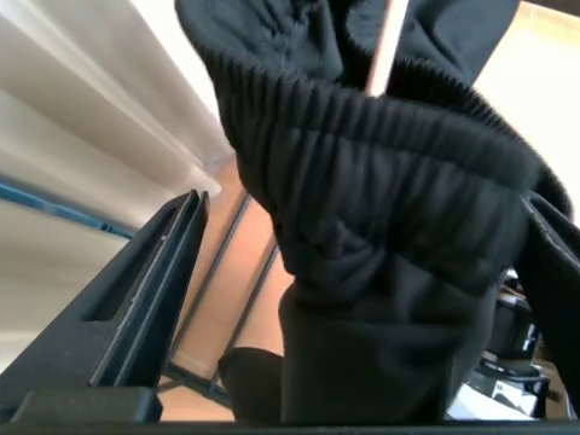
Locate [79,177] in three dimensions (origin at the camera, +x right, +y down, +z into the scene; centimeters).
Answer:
(-39.9, -7.7, 78.2)

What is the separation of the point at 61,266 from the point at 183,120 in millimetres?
442

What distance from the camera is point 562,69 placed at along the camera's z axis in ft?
4.116

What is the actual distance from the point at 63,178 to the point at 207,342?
27.74 inches

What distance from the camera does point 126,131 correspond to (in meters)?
0.858

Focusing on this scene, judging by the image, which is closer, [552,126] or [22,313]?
[22,313]

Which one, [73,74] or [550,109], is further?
[550,109]

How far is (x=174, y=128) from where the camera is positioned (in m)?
1.019

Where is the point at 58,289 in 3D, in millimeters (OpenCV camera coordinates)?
(-488, 153, 873)

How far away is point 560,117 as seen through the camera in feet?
3.996

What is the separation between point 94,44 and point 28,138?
0.194 metres

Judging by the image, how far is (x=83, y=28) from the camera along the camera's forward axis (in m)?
0.669

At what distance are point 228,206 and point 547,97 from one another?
1.127 metres

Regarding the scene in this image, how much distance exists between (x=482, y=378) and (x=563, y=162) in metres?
0.753

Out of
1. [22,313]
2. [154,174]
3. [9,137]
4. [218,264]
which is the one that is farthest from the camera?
[218,264]

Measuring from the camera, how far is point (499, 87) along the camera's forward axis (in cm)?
128.8

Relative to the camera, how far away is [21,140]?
25.59 inches

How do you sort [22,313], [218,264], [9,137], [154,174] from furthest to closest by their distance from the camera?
[218,264] > [154,174] > [22,313] > [9,137]

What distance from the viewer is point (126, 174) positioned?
0.929m

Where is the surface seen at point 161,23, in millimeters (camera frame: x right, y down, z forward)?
(-254, -388, 805)

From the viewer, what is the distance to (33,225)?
73.3cm

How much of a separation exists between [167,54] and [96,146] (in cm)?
24.6

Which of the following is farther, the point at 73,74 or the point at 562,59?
the point at 562,59
